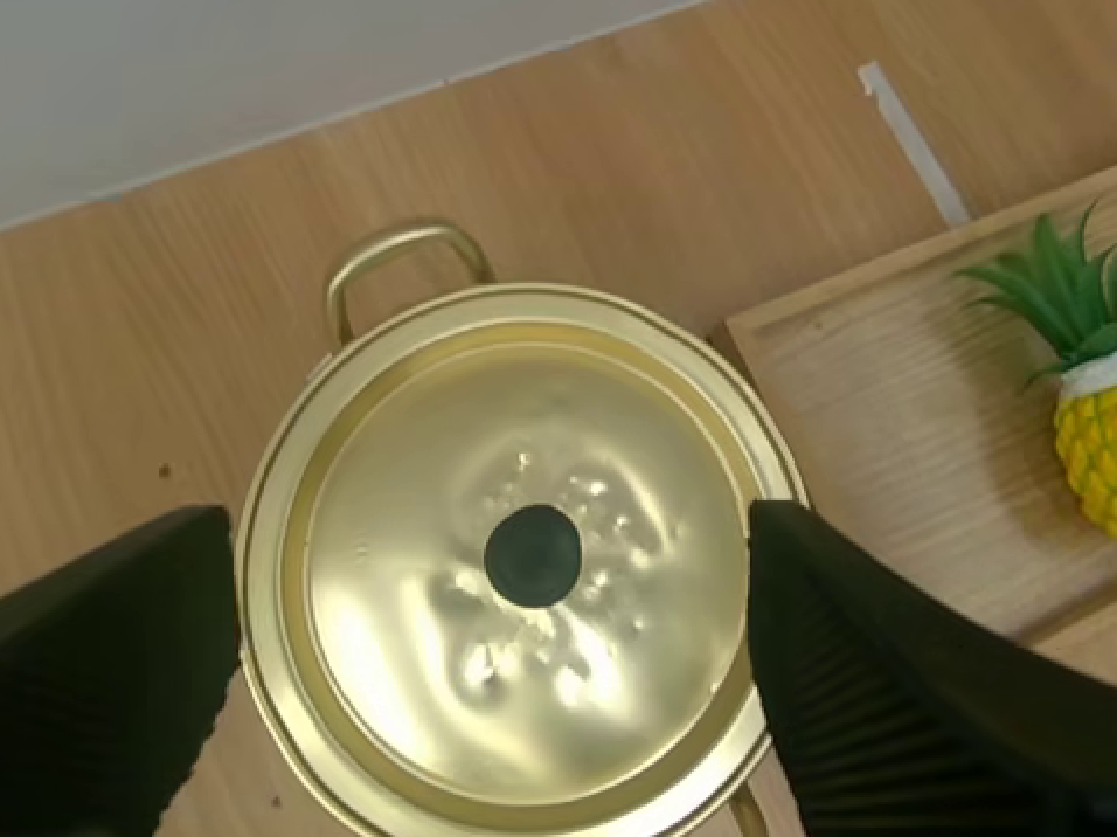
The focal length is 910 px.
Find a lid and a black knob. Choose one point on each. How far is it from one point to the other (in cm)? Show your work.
Lid: pixel (410, 616), depth ≈ 26.2 cm
Black knob: pixel (536, 555), depth ≈ 25.5 cm
Gap in the image plane ≈ 4.2 cm
Depth gap = 26.2 - 25.5 = 0.7 cm
Total distance = √(gap in the image plane² + depth gap²) = √(4.2² + 0.7²) = 4.3 cm
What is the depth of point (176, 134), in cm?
35.3
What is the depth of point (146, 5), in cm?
28.0
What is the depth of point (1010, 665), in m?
0.070
